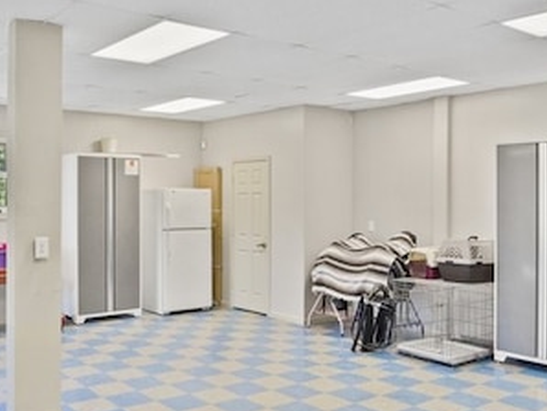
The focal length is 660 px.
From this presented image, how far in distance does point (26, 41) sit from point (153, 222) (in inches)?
179

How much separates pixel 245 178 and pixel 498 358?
13.3ft

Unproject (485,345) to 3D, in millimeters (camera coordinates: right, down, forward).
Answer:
(2051, 1382, 6445)

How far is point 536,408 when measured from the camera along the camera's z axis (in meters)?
4.56

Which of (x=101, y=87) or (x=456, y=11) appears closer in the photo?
(x=456, y=11)

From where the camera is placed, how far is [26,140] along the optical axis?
3.88m

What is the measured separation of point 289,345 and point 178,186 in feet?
11.6

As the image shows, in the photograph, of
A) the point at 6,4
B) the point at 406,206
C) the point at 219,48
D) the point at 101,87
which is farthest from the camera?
the point at 406,206

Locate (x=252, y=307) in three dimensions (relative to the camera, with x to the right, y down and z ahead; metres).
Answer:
(-0.28, 1.34, 8.49)

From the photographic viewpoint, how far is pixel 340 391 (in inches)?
192

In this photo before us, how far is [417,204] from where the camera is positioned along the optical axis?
7.58m

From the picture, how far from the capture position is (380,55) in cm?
530

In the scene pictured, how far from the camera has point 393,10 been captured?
4.13m

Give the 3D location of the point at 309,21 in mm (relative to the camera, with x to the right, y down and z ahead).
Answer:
(209, -1134, 4321)

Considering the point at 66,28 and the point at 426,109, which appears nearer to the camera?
the point at 66,28

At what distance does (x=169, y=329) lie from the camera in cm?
726

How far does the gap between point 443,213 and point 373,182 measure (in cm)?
112

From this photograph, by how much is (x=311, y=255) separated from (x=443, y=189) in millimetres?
1643

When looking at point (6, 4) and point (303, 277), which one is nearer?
point (6, 4)

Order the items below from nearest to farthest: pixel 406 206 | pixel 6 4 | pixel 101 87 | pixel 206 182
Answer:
pixel 6 4
pixel 101 87
pixel 406 206
pixel 206 182

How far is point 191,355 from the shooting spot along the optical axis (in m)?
5.99

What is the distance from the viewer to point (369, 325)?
21.2ft

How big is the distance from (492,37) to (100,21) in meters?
2.65
